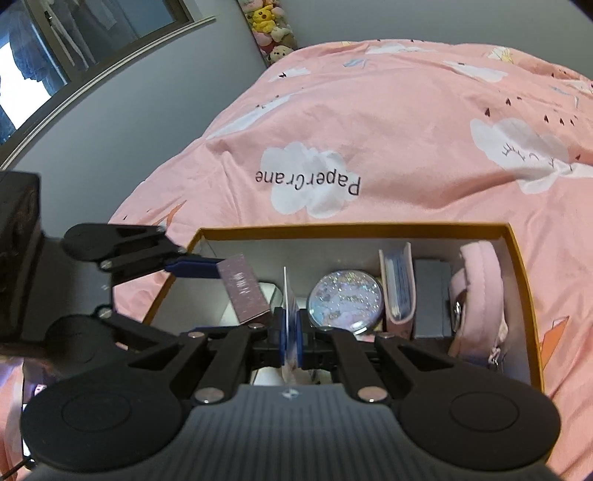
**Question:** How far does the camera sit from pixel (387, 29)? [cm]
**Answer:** 124.4 cm

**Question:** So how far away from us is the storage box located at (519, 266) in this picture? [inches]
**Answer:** 5.7 in

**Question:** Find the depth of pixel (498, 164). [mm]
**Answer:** 283 mm

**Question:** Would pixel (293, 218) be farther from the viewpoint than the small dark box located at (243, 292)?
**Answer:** yes

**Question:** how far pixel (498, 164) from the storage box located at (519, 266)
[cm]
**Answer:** 22.2 cm

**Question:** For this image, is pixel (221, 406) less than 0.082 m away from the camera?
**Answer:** yes

